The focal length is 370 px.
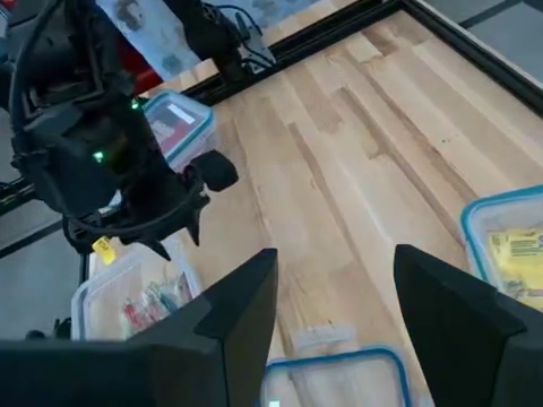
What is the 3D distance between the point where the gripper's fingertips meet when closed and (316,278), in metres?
0.374

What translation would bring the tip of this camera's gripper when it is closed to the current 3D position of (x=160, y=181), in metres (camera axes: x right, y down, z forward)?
(-0.125, -0.039, 0.251)

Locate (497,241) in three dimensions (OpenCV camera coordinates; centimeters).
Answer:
(22.7, 3.8, 34.9)

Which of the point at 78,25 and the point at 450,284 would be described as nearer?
the point at 450,284

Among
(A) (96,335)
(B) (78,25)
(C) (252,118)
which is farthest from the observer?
(C) (252,118)

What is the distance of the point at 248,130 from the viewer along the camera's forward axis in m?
0.692

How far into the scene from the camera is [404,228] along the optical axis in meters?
0.458

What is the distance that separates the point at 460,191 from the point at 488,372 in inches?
17.66

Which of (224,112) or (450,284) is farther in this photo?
(224,112)

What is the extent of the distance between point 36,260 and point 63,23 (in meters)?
2.097

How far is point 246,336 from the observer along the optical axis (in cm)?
7.1

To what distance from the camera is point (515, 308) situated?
0.064 meters

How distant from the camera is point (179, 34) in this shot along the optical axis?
1.173 meters

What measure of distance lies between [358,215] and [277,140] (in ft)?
0.727

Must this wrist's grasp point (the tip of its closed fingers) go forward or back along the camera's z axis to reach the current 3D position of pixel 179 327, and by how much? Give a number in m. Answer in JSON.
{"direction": "back", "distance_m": 0.045}

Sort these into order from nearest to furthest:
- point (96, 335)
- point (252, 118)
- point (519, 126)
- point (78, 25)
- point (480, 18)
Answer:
point (78, 25) → point (519, 126) → point (96, 335) → point (252, 118) → point (480, 18)

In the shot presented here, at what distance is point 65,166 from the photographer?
0.290 meters

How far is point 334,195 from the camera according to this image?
1.746ft

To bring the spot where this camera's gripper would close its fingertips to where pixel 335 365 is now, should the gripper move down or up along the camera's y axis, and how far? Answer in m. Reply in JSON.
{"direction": "down", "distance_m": 0.161}

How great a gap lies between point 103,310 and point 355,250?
0.392 metres

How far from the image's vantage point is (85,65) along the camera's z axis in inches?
12.05

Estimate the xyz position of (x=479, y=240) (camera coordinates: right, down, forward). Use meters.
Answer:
(0.201, 0.036, 0.339)

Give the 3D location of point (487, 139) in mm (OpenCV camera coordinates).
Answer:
(297, -88, 480)

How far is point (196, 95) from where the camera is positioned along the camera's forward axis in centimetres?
80.9

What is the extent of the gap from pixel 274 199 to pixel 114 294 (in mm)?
286

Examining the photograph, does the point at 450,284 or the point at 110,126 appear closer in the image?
the point at 450,284

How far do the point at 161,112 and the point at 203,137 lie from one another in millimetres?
133
